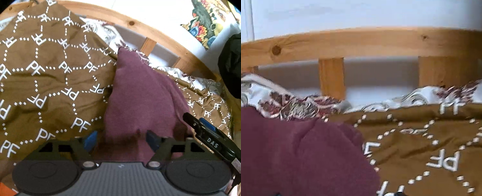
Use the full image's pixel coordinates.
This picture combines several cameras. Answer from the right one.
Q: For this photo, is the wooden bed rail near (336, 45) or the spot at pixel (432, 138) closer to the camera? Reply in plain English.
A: Out of the wooden bed rail near (336, 45) and the spot at pixel (432, 138), closest to the camera is the spot at pixel (432, 138).
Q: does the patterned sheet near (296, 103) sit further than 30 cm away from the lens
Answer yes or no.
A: Yes
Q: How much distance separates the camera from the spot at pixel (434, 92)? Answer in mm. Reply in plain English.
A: The distance from the camera to the spot at pixel (434, 92) is 401 mm.
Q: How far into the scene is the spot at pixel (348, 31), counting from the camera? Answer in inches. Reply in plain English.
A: The z-distance from the camera to the spot at pixel (348, 31) is 17.2 in.
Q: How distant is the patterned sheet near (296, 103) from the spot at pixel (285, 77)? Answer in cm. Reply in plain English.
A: The actual distance between the spot at pixel (285, 77) and the patterned sheet near (296, 103) is close to 8.0 cm.
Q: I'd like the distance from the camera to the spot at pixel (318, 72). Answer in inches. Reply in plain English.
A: From the viewpoint of this photo, the spot at pixel (318, 72) is 18.6 in away.
